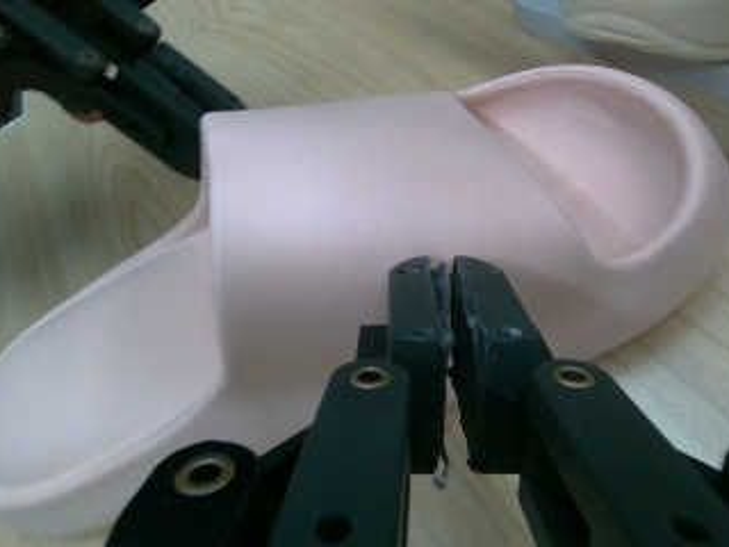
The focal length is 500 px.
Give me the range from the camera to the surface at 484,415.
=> 7cm
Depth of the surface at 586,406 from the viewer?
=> 6cm
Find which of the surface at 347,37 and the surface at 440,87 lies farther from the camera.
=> the surface at 347,37
